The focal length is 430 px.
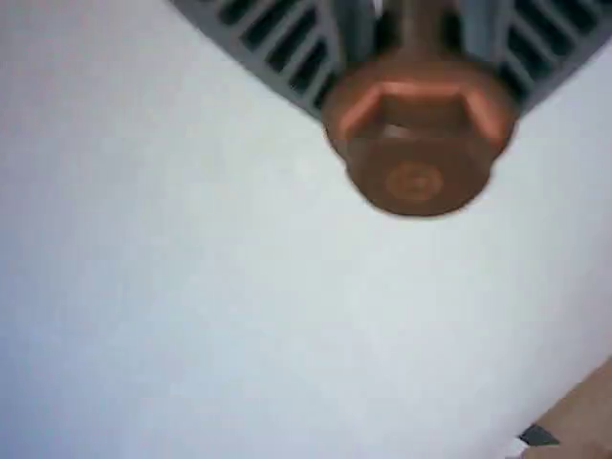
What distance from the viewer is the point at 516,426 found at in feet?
0.83

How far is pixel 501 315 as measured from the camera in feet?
0.79

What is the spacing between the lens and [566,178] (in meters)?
0.22

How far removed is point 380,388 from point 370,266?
0.257 feet

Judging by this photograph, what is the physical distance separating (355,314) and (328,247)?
0.143 ft

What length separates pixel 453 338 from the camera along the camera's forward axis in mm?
249

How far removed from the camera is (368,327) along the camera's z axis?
25.8 cm

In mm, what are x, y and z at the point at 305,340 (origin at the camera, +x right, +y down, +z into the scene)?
(6, 72, 268)

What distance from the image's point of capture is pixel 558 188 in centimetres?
22.0

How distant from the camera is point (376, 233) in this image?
244 mm

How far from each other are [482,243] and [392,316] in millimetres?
64

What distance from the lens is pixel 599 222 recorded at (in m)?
0.22

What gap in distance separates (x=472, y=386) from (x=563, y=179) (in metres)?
0.13

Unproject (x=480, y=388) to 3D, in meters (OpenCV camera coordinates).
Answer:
(0.107, 0.095, 0.253)

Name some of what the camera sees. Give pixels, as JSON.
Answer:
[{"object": "bolt", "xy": [416, 143]}]

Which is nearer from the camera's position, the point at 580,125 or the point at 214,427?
the point at 580,125
